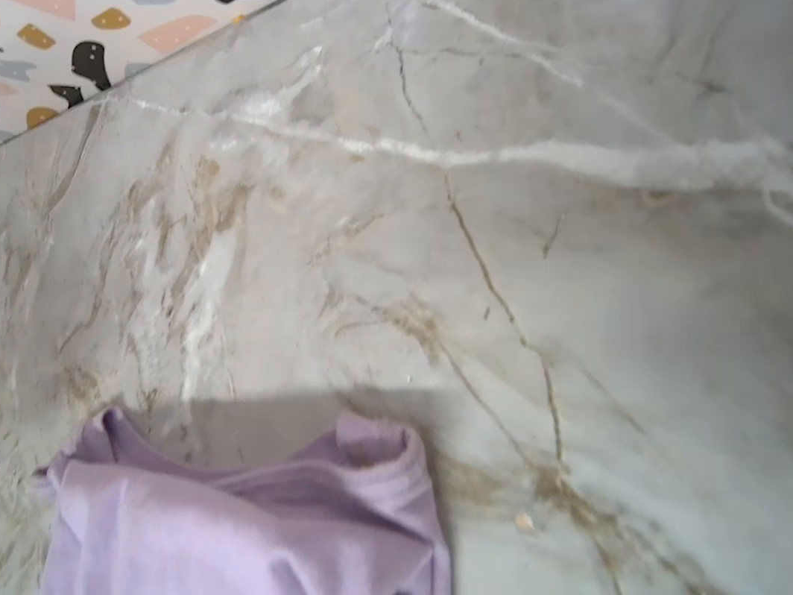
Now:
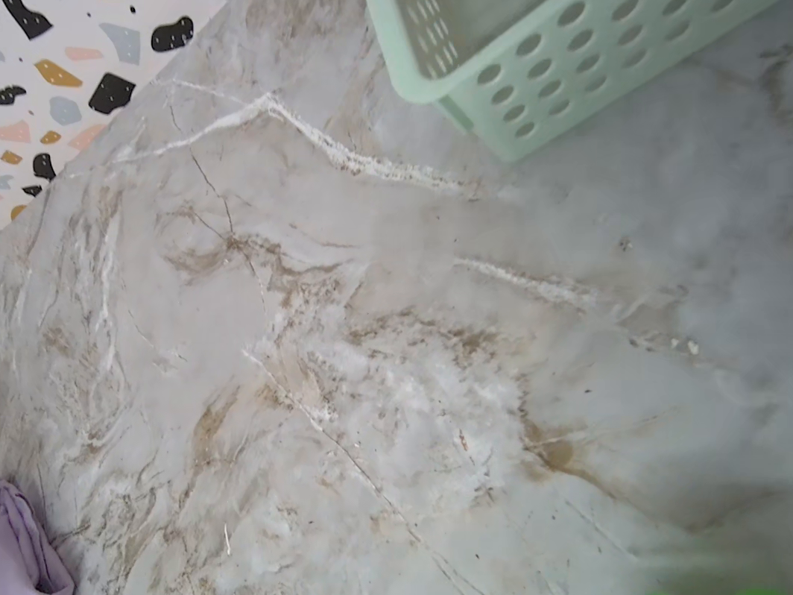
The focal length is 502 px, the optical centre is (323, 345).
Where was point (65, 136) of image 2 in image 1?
[138, 24]
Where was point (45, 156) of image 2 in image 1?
[94, 47]
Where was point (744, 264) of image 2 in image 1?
out of view
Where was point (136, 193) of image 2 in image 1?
[282, 210]
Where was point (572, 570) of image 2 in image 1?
out of view
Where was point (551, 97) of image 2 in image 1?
out of view
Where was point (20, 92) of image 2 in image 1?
out of view
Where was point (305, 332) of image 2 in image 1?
out of view
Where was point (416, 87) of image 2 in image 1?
out of view
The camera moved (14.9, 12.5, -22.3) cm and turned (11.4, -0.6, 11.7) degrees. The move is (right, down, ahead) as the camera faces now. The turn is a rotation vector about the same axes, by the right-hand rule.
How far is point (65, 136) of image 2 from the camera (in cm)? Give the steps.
Match in image 1: (138, 24)
Lens distortion: small, but non-square pixels can throw off triangulation
Depth by eye ~ 56.5 cm
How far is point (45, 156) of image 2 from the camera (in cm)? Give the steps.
Match in image 1: (94, 47)
Lens distortion: small, but non-square pixels can throw off triangulation
Depth by eye ~ 59.0 cm
